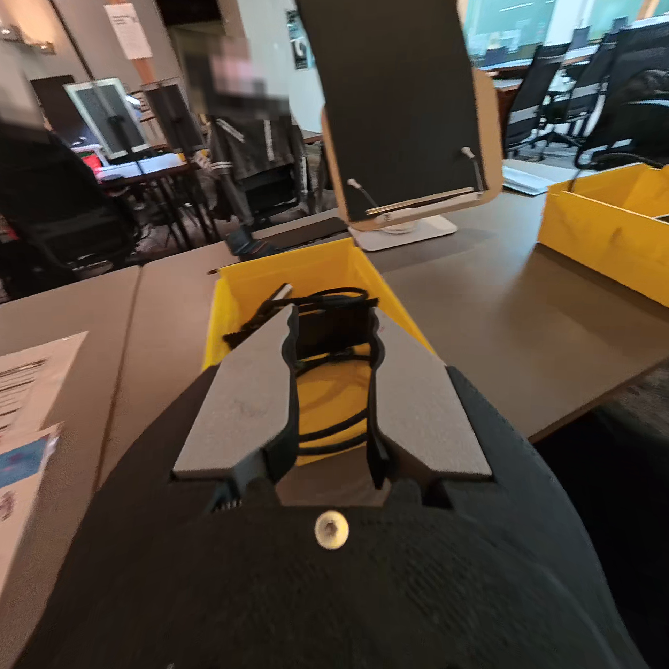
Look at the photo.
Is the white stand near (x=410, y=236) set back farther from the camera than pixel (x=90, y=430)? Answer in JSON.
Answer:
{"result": true}
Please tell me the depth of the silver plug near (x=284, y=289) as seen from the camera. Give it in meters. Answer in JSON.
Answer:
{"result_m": 0.424}
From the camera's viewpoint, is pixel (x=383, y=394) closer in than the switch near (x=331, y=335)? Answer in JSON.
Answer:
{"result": true}
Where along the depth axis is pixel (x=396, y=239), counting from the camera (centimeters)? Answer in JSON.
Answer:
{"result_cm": 63.8}
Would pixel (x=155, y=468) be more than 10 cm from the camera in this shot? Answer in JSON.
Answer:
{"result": false}
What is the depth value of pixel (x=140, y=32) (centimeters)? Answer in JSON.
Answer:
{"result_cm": 331.1}
